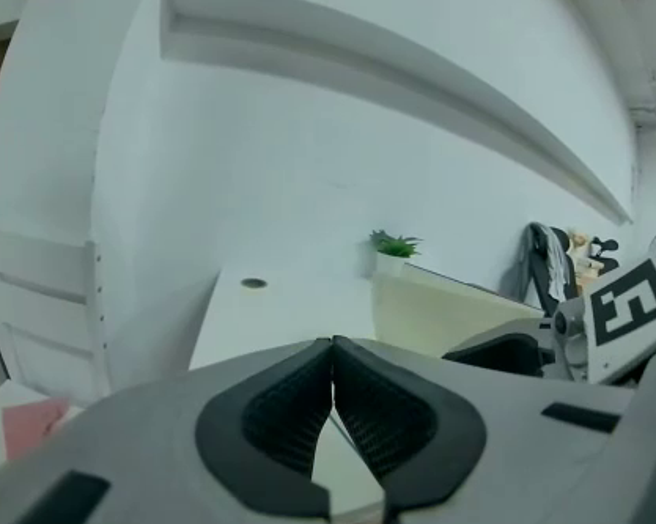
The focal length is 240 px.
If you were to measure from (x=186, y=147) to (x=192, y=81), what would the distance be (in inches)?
7.39

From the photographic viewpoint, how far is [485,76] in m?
0.568

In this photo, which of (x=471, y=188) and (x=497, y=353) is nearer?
(x=497, y=353)

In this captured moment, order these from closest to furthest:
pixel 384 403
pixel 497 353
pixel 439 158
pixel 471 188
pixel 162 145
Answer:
pixel 384 403 → pixel 497 353 → pixel 162 145 → pixel 439 158 → pixel 471 188

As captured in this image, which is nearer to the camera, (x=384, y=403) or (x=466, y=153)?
(x=384, y=403)

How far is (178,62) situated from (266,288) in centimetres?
66.5

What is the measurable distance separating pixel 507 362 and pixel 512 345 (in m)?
0.017

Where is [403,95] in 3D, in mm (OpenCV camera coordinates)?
(261, -554, 660)

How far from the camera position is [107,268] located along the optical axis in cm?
42.0

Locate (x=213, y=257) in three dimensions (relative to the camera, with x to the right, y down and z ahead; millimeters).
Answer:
(-323, -7, 634)

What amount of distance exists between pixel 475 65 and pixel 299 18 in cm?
58.6

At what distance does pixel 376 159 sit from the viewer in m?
0.699

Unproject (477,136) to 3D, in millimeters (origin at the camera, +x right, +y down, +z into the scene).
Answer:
(627, -500, 803)

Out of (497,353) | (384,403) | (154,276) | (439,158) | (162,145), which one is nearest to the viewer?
(384,403)

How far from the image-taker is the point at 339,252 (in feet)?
2.457

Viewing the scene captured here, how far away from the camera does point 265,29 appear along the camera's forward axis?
1.551ft

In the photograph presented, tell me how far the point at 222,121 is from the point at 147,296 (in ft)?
1.792

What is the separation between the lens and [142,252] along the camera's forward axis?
567 mm

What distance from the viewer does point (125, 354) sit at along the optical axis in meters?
0.612

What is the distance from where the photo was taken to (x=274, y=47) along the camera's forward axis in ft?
1.644

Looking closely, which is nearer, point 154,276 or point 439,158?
point 154,276

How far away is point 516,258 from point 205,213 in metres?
1.438

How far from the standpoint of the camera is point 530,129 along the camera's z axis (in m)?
0.815
